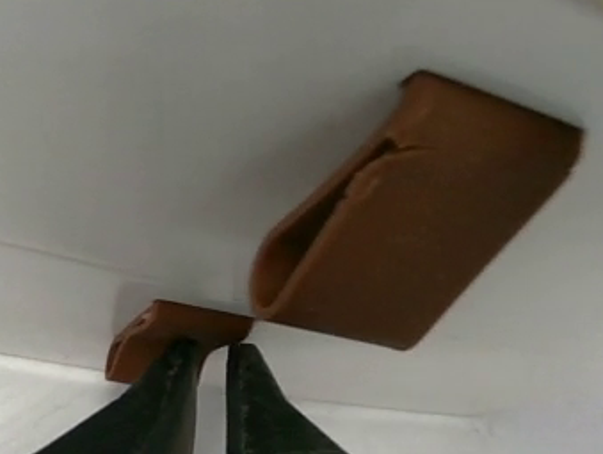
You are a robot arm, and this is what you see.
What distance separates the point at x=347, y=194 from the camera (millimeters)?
approximately 81 mm
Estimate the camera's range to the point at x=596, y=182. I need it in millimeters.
approximately 93 mm
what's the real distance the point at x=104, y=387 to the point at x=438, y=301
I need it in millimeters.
approximately 109 mm
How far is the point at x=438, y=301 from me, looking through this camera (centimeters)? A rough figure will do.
approximately 9 cm
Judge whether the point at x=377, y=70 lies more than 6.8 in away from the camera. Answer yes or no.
no
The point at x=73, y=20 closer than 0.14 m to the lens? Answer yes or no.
yes
